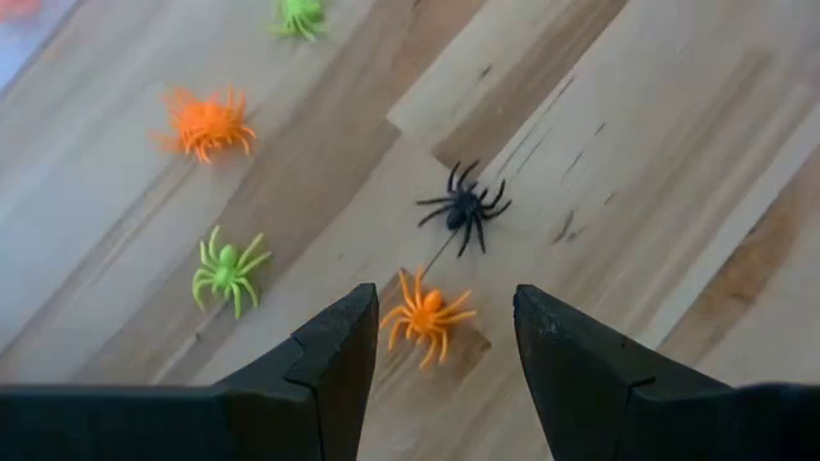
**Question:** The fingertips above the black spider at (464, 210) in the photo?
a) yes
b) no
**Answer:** b) no

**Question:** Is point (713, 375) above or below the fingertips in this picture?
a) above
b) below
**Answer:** b) below

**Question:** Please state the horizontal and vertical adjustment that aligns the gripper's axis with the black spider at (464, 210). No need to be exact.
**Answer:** Right: 1 cm, then up: 1 cm

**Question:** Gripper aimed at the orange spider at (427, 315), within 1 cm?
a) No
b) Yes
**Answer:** a) No

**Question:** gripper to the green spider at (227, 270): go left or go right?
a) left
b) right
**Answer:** a) left

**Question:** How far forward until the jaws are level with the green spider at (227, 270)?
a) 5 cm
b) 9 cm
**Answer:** a) 5 cm

